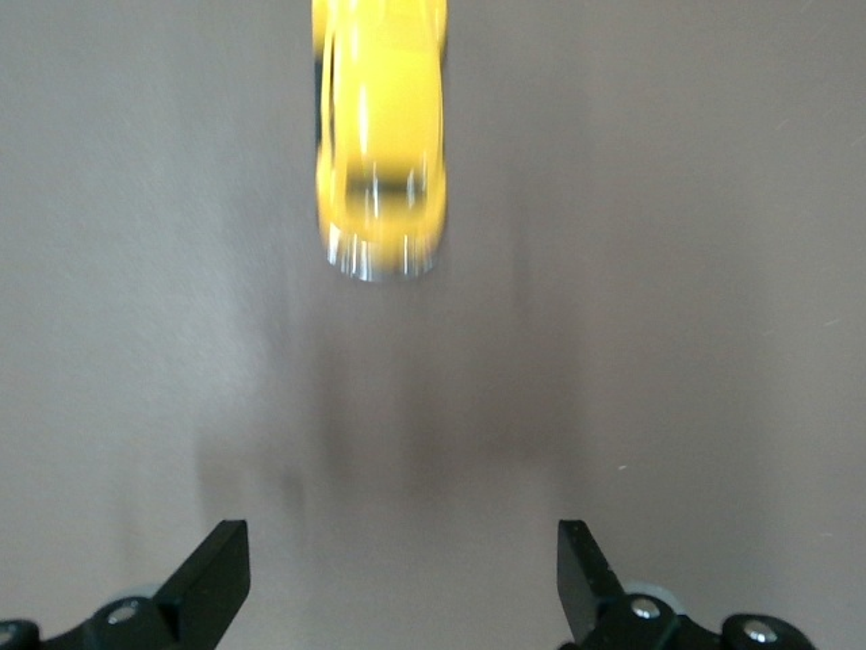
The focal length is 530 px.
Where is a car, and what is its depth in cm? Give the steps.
Position in the image: (380, 136)
Endpoints: (317, 140), (443, 140)
Size in the image = 443 - 317 = 126 px
Actual size ≈ 4.3 cm
Depth = focal length × actual size / size in the image = 530 × 4.3 / 126 = 18.1 cm
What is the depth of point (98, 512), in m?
0.187
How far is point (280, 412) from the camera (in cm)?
19.9
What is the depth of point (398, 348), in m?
0.208
